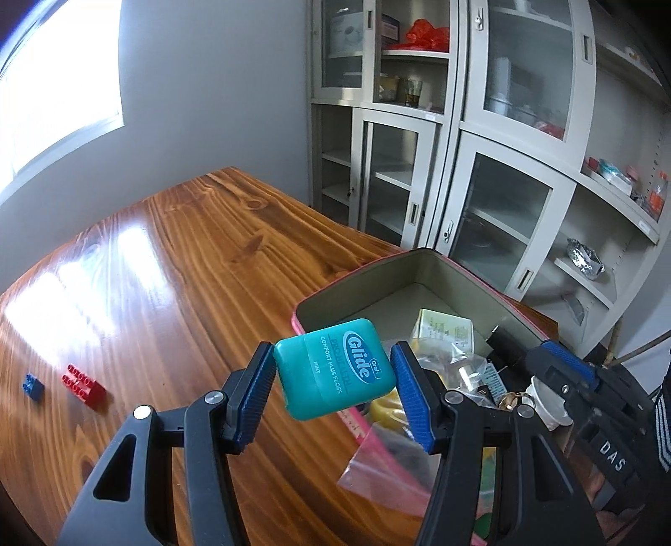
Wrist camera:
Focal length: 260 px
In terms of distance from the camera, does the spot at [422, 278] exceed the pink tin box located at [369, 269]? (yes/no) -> Yes
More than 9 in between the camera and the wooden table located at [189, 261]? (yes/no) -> Yes
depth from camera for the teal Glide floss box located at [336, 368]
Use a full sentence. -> From the lens, the teal Glide floss box located at [336, 368] is about 4.2 in away.
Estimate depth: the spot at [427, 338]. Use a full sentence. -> The estimated depth of the spot at [427, 338] from the camera is 7.7 in.
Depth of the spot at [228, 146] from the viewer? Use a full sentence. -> The photo places the spot at [228, 146] at a depth of 42.6 in.
